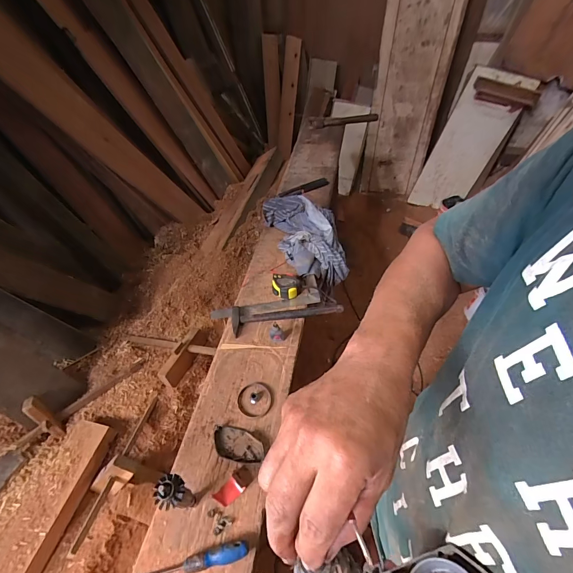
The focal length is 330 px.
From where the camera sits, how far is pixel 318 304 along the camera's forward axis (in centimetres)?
88.7

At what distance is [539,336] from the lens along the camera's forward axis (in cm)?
22.5

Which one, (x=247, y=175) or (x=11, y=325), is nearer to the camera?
(x=11, y=325)

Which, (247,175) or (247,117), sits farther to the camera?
(247,117)

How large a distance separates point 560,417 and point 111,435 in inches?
35.11

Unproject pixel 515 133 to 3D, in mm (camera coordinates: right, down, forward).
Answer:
(1470, -980, 2103)

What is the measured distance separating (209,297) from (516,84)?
2.091 metres

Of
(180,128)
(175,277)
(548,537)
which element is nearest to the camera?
(548,537)

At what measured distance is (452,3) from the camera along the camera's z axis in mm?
1776

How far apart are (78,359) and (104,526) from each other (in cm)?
49.9

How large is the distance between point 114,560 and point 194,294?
0.712 metres

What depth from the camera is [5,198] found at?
3.641 ft

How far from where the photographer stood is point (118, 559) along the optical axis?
2.318ft

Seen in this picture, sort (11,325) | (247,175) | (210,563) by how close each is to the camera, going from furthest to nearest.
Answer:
(247,175) > (11,325) > (210,563)

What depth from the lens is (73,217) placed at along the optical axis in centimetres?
122.1

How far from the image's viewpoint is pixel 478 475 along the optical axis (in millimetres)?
257

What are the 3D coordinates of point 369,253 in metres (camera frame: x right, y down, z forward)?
(0.521, -0.208, 2.053)

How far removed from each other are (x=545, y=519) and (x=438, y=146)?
7.778 feet

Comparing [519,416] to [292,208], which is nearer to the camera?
[519,416]

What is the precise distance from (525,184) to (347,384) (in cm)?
22.8

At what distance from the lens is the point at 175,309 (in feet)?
3.607

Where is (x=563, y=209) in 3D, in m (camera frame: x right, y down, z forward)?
(0.199, -0.055, 0.235)

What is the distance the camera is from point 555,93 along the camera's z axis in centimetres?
191.8
